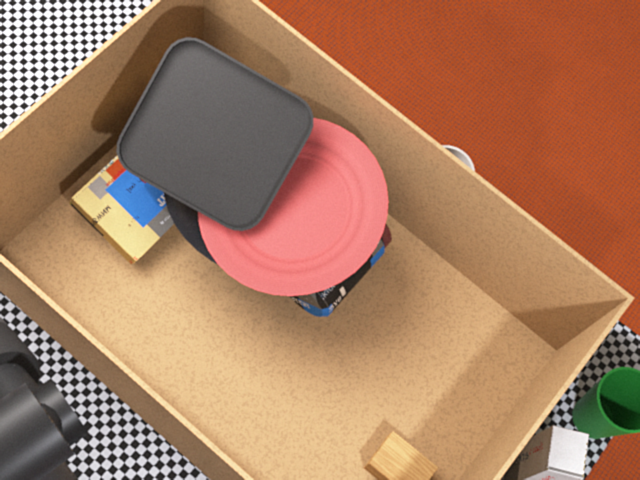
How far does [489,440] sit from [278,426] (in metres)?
0.250

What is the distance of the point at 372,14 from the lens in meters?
2.279

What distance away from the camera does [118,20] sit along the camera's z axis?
1.299 m

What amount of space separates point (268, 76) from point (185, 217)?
224mm

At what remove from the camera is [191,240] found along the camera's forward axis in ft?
3.471

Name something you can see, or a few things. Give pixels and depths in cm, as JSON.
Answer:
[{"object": "plate", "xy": [310, 220], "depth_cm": 107.3}, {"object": "box", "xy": [551, 456], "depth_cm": 97.1}]

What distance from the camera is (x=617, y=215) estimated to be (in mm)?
2161

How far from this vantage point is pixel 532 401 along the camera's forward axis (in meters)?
1.061

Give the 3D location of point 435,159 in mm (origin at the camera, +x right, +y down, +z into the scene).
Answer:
(127, -88, 1056)

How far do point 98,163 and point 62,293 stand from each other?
17.6 centimetres

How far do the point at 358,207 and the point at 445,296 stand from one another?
20.9 cm

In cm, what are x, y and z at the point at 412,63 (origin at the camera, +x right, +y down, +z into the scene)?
(21.5, -41.1, 224.3)

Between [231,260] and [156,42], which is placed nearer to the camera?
[231,260]

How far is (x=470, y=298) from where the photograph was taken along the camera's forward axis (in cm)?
121.0

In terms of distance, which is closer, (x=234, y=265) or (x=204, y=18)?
(x=234, y=265)

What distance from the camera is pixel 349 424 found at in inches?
44.71

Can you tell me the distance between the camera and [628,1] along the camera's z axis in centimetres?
237.8

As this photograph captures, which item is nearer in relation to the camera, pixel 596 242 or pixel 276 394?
pixel 276 394
